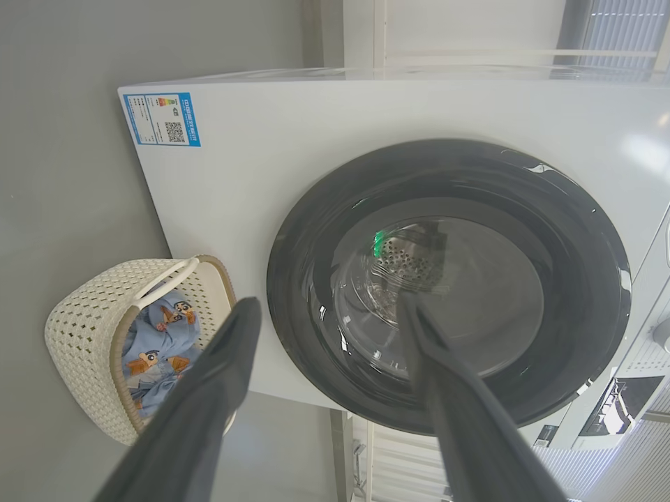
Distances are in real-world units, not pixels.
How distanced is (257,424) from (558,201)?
3.333 feet

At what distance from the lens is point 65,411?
44.6cm

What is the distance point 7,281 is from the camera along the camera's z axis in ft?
1.201

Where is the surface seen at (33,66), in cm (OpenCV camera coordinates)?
(-32.6, -20.0, 36.1)

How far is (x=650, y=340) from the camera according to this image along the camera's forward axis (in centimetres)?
45.1

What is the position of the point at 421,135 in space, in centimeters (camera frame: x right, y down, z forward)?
(9.5, -12.8, 38.5)

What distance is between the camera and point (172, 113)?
1.451ft

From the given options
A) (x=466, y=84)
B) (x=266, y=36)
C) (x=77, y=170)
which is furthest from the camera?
(x=266, y=36)

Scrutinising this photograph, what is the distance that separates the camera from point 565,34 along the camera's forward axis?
0.908 meters

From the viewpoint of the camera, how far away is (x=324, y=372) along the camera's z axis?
0.570 m

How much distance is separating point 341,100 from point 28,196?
0.362m

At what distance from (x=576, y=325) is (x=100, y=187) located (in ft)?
2.101

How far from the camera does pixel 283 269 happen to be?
1.594ft

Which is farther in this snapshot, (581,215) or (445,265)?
(445,265)

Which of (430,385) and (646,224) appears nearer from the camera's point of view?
(430,385)

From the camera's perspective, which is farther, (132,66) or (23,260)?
(132,66)

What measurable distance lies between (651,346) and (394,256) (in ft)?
1.189

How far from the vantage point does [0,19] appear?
32.3 cm

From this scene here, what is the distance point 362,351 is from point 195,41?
0.611m

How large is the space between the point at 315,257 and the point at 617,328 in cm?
37.8

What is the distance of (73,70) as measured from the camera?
1.329ft

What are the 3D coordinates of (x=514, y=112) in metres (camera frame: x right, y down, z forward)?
(0.184, -0.143, 0.353)

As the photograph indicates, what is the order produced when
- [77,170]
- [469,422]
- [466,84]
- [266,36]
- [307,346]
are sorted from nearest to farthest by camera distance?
1. [469,422]
2. [466,84]
3. [77,170]
4. [307,346]
5. [266,36]
